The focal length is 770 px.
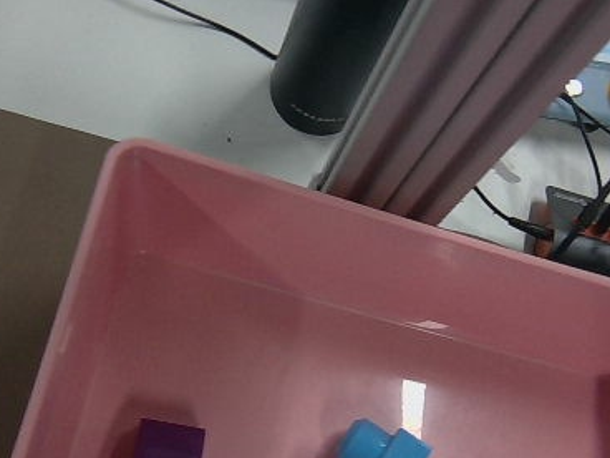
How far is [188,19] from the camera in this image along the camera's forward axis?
612 millimetres

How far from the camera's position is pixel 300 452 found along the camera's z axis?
38.8cm

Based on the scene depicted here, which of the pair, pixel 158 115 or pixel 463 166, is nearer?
pixel 463 166

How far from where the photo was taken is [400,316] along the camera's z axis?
423mm

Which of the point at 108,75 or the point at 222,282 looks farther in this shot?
the point at 108,75

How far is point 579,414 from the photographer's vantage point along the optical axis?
432 mm

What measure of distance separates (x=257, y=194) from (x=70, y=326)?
0.097 metres

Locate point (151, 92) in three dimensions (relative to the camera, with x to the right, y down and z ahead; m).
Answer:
(-0.112, -0.100, 0.578)

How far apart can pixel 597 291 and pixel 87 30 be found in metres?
0.414

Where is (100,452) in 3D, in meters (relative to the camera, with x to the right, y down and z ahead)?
(-0.099, 0.107, 0.366)

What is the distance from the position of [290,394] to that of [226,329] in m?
0.048

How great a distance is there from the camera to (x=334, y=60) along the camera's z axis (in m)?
0.511

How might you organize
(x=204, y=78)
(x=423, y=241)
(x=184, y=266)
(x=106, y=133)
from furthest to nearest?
1. (x=204, y=78)
2. (x=106, y=133)
3. (x=184, y=266)
4. (x=423, y=241)

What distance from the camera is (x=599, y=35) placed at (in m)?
0.263

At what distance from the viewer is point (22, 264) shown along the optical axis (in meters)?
0.396

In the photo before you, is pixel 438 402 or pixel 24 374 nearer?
pixel 24 374

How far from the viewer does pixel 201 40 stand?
23.89 inches

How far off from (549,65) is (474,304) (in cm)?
14.7

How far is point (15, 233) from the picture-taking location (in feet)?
1.320

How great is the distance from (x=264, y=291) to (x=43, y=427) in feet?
0.512

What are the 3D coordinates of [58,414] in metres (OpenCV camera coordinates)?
(-0.101, 0.076, 0.314)

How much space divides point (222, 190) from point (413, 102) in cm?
9.1

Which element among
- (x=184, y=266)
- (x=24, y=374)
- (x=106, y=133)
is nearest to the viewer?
(x=24, y=374)
